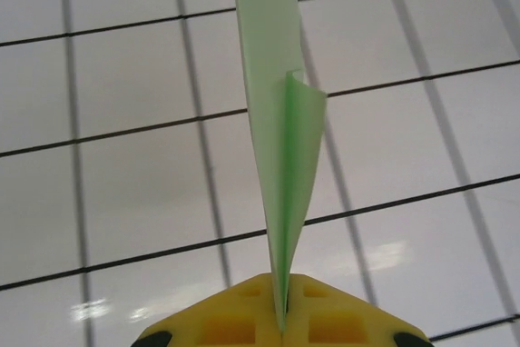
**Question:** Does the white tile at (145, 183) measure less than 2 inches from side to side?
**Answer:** No.

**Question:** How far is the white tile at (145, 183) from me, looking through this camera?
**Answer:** 11 inches.

